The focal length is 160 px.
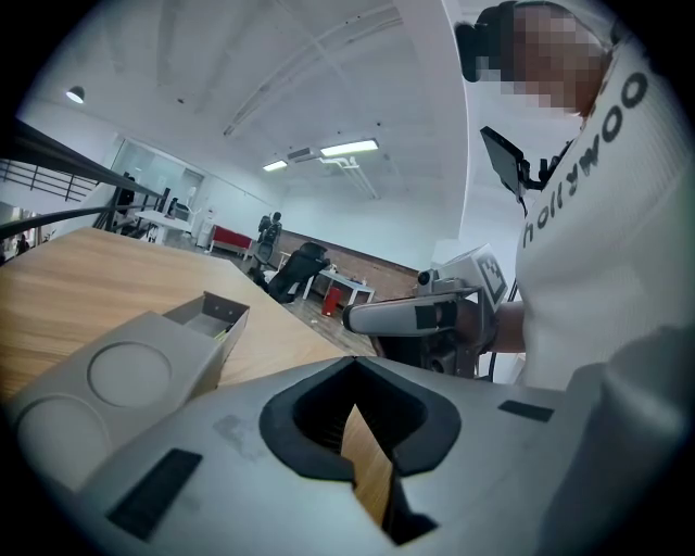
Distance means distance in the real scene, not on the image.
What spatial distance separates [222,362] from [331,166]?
172.43 inches

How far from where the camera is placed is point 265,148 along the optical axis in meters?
3.659

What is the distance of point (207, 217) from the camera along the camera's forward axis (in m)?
3.745

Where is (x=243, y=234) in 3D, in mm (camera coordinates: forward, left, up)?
(4734, 3497, 1397)

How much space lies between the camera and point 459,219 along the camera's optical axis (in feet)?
6.228

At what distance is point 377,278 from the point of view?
348.1 centimetres

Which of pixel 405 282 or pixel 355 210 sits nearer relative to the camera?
pixel 405 282

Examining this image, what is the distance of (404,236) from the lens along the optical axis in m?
3.266

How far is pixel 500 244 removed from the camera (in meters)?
2.168

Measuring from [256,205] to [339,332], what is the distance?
16.220 feet

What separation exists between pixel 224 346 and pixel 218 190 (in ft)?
19.104

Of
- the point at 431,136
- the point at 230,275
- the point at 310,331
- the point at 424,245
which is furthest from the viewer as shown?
the point at 424,245

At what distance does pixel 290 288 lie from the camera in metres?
1.675

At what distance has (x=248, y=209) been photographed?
181.18 inches

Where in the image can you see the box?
(141,370)

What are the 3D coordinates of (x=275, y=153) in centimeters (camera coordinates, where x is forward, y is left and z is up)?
(383.8, 217.5, 355.0)

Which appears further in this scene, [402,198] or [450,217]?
[402,198]

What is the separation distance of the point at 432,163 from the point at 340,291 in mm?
2838
